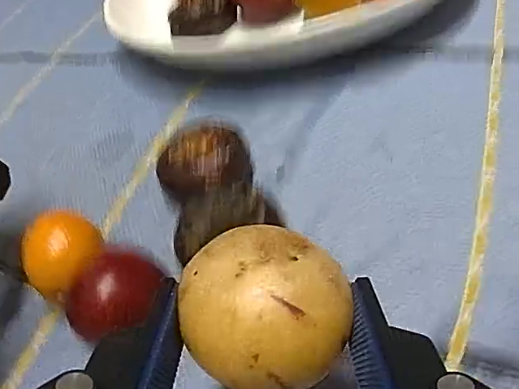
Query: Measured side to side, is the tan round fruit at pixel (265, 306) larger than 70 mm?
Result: No
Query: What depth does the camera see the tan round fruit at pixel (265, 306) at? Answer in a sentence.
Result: The estimated depth of the tan round fruit at pixel (265, 306) from the camera is 99 mm.
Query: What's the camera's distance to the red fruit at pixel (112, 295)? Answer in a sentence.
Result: In camera coordinates, the red fruit at pixel (112, 295) has a depth of 153 mm.
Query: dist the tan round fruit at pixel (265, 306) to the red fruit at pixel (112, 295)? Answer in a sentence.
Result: Measured point to point, the tan round fruit at pixel (265, 306) and the red fruit at pixel (112, 295) are 75 mm apart.
